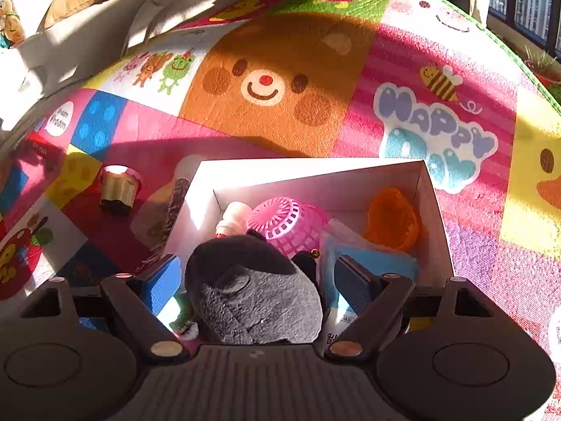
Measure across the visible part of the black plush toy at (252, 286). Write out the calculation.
Physical size ≈ 6.7 cm
Endpoints: (186, 288), (315, 286)
Size in pixels = √((315 - 186)² + (288 - 286)²) = 129 px
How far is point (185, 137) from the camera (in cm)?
36.3
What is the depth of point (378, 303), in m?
0.076
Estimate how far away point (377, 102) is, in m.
0.294
